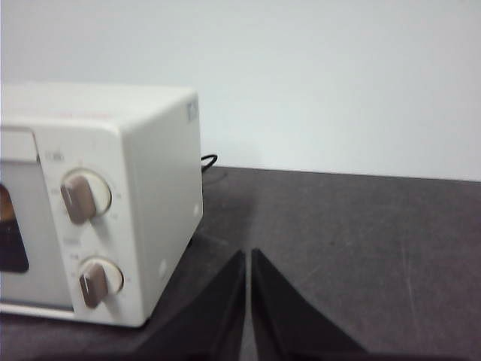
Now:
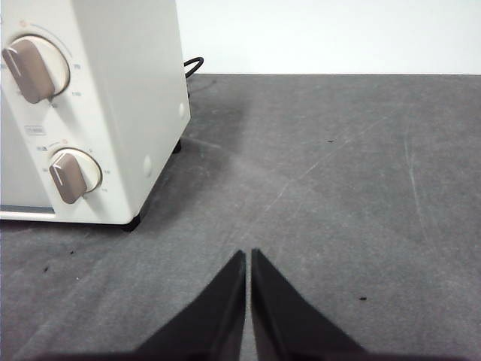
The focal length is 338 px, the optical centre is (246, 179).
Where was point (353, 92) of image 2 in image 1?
[353, 192]
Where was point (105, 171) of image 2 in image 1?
[127, 279]
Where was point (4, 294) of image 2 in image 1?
out of view
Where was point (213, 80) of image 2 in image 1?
[225, 173]
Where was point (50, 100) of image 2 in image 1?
[90, 219]
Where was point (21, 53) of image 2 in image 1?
[75, 187]
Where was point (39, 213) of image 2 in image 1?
[60, 311]
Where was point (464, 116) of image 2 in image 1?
[457, 223]
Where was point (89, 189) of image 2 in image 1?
[109, 293]
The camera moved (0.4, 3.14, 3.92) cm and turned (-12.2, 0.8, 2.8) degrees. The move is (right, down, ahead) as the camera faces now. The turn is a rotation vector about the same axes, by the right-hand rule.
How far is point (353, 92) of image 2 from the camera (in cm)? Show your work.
In image 1: (353, 192)
Lens distortion: small
Without the rotation = (353, 192) rotated by (12.2, -0.8, -2.8) degrees = (348, 114)
Shift in y = 114 - 92 = 22 px
Pixels from centre = 114 - 179 = -65 px
Depth = (focal length * move down - pixels from centre * move ahead) / shift = (338 * 3.14 - (-65) * 3.92) / 22 = (1061.32 - (-254.8)) / 22 = 1316.12 / 22 = 59.8 cm
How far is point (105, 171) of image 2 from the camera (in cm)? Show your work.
In image 1: (127, 279)
Lens distortion: small
Without the rotation = (127, 279) rotated by (12.2, -0.8, -2.8) degrees = (130, 210)
Shift in y = 210 - 171 = 39 px
Pixels from centre = 210 - 179 = 31 px
Depth = (focal length * move down - pixels from centre * move ahead) / shift = (338 * 3.14 - 31 * 3.92) / 39 = (1061.32 - 121.52) / 39 = 939.8 / 39 = 24.1 cm
